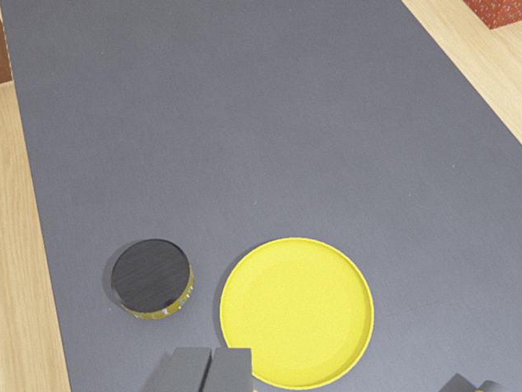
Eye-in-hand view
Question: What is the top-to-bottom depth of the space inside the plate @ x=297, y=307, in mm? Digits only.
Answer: 15

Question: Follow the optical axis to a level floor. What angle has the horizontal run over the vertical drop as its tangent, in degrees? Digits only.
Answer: 30

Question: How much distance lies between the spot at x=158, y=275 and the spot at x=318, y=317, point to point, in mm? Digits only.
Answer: 180

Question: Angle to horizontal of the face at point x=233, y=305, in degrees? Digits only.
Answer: 22

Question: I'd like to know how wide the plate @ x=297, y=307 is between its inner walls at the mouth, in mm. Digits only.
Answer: 162

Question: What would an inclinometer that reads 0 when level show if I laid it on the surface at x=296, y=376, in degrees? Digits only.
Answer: 21

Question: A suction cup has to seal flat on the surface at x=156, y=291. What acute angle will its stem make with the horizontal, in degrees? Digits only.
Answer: 90

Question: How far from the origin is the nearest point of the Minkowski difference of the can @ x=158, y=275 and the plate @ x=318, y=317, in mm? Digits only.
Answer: 37

